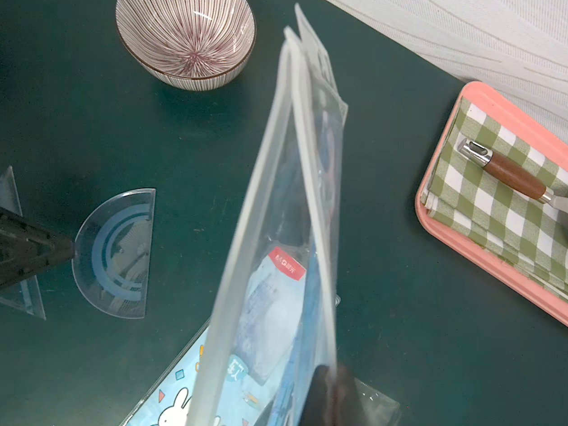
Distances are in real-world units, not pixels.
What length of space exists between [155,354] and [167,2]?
0.301 meters

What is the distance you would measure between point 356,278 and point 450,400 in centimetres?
15.1

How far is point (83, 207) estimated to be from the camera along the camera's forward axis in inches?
11.57

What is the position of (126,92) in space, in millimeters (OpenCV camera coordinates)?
(-151, -110, 324)

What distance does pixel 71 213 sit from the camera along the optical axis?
0.291 metres

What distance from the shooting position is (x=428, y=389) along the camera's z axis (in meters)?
0.292

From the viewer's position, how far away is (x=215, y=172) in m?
0.317

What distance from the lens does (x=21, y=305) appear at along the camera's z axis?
0.271m

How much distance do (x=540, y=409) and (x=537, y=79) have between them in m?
0.385

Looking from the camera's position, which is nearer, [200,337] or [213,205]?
[200,337]

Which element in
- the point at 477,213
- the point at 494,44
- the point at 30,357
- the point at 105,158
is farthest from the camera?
the point at 494,44

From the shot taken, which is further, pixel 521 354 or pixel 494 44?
pixel 494 44

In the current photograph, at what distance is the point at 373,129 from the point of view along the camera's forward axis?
35.6 centimetres

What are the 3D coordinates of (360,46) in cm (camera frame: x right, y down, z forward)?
(10.2, -20.2, 38.4)

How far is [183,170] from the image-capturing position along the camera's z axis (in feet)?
1.028

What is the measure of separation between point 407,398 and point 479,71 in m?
0.406

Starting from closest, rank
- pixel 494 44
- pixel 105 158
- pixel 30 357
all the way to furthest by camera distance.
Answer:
pixel 30 357
pixel 105 158
pixel 494 44

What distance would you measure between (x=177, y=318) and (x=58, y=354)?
3.39 inches

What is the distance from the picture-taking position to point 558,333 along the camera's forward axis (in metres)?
0.326

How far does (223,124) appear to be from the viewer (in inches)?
12.99

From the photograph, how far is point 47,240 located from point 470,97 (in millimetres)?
450

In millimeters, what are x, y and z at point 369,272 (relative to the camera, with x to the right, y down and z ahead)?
(93, 58, 313)
